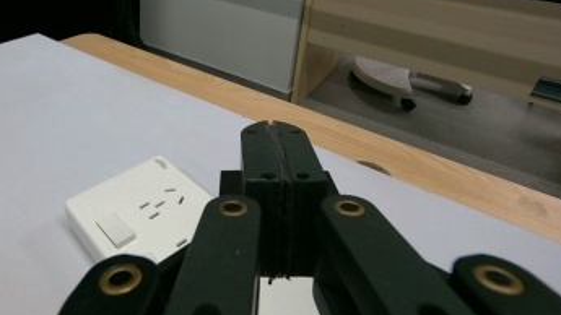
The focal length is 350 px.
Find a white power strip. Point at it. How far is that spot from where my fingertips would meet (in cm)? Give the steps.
Where the fingertips would meet: at (268, 148), depth ≈ 11.2 cm
White power strip: at (134, 216), depth ≈ 24.6 cm
Ahead = object depth - fingertip depth = 24.6 - 11.2 = 13.4 cm
Right of the fingertips ≈ -8.3 cm
Down from the fingertips ≈ 5.5 cm
Distance = sqrt(ahead^2 + right^2 + down^2) = sqrt(13.4^2 + (-8.3)^2 + 5.5^2) = 16.7 cm
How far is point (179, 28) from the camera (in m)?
1.712
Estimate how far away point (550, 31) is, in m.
1.042
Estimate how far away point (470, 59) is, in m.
1.185
